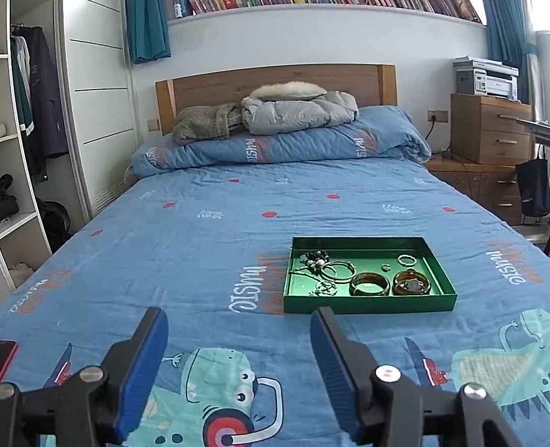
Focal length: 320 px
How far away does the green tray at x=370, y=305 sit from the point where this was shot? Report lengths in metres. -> 0.478
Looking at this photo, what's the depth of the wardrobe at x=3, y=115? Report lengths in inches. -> 36.9
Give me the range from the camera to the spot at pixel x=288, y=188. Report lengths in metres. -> 1.146
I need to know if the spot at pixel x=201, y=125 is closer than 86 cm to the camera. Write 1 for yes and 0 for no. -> 0
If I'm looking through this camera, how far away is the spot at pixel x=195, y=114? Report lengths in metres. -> 1.551
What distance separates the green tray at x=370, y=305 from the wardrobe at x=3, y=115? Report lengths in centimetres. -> 153.6
